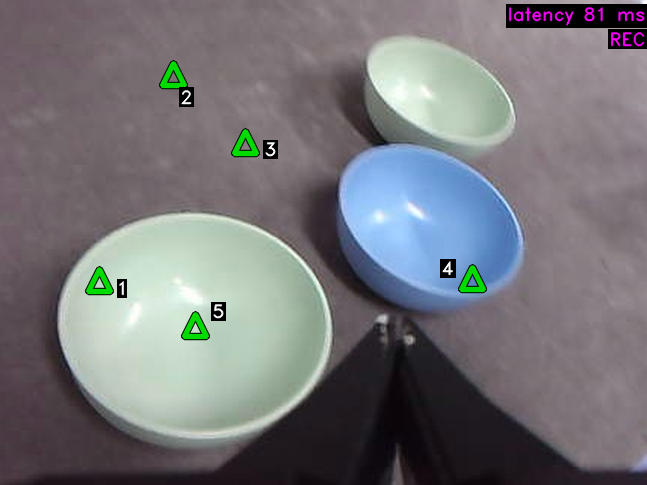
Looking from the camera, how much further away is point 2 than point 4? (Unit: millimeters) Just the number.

86

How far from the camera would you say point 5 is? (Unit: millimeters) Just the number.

423

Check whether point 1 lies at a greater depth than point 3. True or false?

false

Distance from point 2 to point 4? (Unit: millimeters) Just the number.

298

